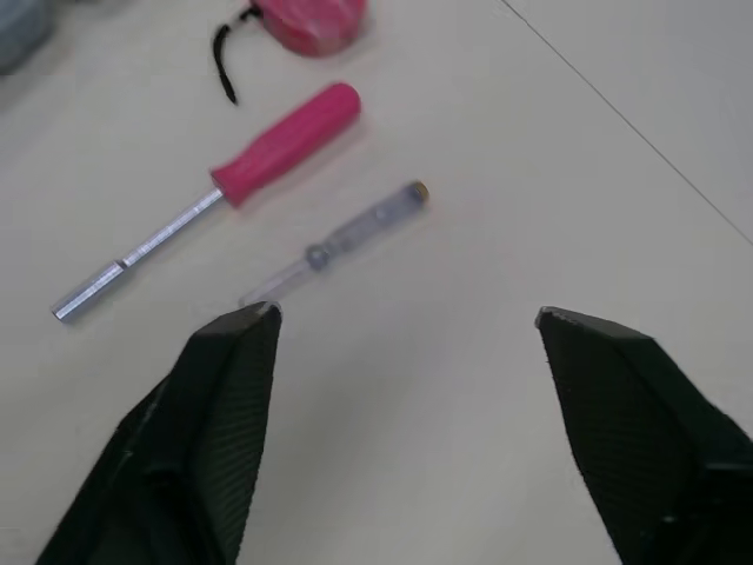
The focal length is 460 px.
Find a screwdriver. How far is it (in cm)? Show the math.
Pixel: (304, 132)
Opposite edges: (52, 311), (357, 93)
Size in the image = √((357 - 52)² + (311 - 93)²) = 375 px
Real size ≈ 17.6 cm
Depth = focal length · real size / size in the image = 460 · 17.6 / 375 = 21.6 cm
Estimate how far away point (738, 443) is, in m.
0.06
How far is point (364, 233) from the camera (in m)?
0.24
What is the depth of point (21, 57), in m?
0.22
